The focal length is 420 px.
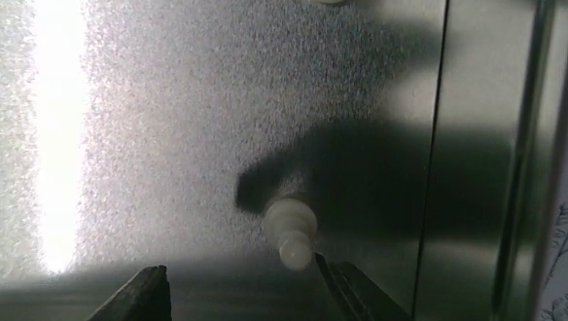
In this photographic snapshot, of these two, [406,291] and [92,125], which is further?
[406,291]

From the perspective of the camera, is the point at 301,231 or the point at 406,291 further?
the point at 406,291

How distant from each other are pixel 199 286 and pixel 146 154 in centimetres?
4.6

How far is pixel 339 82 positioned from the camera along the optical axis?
120 millimetres

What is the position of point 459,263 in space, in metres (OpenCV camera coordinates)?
(0.054, 0.032, 0.138)

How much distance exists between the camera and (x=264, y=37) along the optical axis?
0.115 meters

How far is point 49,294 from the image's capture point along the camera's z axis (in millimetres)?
131

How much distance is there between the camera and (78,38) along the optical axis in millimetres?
112

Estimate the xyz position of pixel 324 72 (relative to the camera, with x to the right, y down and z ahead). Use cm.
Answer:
(1.1, -2.5, 11.9)

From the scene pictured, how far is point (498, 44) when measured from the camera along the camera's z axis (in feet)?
0.398

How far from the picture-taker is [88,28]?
111 mm

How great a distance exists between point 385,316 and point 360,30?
3.03 inches

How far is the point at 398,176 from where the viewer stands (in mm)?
128

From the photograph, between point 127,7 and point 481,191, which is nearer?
point 127,7

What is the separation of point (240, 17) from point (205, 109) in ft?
0.091

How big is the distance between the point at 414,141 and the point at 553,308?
7.6 centimetres

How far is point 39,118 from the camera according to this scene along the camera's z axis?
0.382 ft

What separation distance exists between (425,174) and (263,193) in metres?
0.049

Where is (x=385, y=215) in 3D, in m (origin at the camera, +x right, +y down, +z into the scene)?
(0.030, 0.017, 0.131)

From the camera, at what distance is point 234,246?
0.131 metres

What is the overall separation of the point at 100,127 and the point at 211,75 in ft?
0.120
